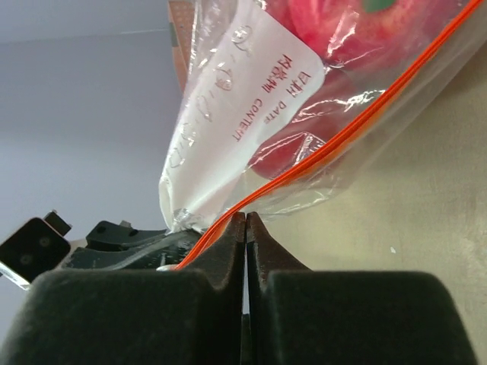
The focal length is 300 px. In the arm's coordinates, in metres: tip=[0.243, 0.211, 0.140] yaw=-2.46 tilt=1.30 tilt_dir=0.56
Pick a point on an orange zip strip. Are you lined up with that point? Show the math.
Orange zip strip: at (355, 129)
Spot straight below the gripper: (450, 173)
Offset right in the picture ≈ 0.010 m (as if seen from straight overhead; perspective puts the point's pixel left of the landing spot)
Offset up in the picture ≈ 0.052 m
Picture right, in the arm's axes = (cos(yaw), sin(yaw)) = (cos(-2.46), sin(-2.46)) = (-0.777, -0.630)
Picture up, in the arm's axes = (-sin(yaw), cos(yaw)) = (0.630, -0.777)
Move = offset right · picture right + offset up · picture up = 0.010 · (-0.777, -0.630) + 0.052 · (0.630, -0.777) = (0.025, -0.047) m
Target = tip + move = (0.243, 0.211) + (0.025, -0.047) = (0.268, 0.164) m
Length of the move = √(0.025² + (-0.047)²) = 0.053 m
Lined up (within 0.02 m)? 0.053 ≥ 0.02, so no
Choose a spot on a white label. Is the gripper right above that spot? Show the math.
White label: at (261, 74)
Spot straight below the gripper: (450, 173)
Offset right in the picture ≈ -0.032 m
Offset up in the picture ≈ 0.059 m
Picture right, in the arm's axes = (cos(yaw), sin(yaw)) = (cos(-2.46), sin(-2.46)) = (-0.777, -0.630)
Picture up, in the arm's axes = (-sin(yaw), cos(yaw)) = (0.630, -0.777)
Move = offset right · picture right + offset up · picture up = -0.032 · (-0.777, -0.630) + 0.059 · (0.630, -0.777) = (0.062, -0.026) m
Target = tip + move = (0.243, 0.211) + (0.062, -0.026) = (0.305, 0.185) m
Length of the move = √(0.062² + (-0.026)²) = 0.067 m
Lined up (within 0.02 m)? 0.067 ≥ 0.02, so no
